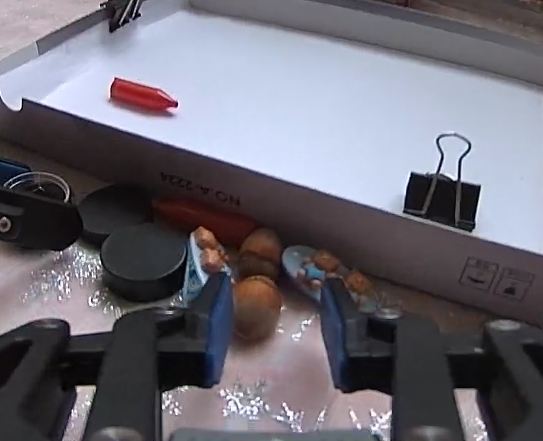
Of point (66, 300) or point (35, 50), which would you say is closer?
point (66, 300)

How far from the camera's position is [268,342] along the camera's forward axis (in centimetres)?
18.6

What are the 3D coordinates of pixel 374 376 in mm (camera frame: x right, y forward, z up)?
(19, 96, -29)

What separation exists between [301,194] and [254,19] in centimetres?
25.9

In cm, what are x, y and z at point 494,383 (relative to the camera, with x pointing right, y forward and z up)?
(3.6, 8.0, -2.7)

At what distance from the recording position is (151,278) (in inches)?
7.53

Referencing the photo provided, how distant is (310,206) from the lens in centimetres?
20.0

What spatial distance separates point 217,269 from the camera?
19.3cm

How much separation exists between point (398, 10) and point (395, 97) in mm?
91

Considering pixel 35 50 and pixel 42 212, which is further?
pixel 35 50

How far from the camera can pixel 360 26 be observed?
37.9cm

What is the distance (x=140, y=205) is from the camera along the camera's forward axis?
0.226 meters

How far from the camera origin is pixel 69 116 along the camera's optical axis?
228mm

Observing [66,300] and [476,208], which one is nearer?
[66,300]

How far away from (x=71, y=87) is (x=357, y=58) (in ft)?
0.636

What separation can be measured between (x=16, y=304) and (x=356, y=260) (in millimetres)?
132

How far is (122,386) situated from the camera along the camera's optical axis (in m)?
0.072

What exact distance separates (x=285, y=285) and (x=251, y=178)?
0.141 ft

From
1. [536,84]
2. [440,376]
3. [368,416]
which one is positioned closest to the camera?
[440,376]

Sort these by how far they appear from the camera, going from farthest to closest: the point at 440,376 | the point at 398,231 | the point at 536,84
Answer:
the point at 536,84 > the point at 398,231 > the point at 440,376

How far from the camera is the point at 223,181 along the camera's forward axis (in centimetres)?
21.2

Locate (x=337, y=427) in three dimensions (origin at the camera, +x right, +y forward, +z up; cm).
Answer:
(2.0, 16.1, -6.6)

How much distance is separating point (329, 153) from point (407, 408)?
0.215 metres
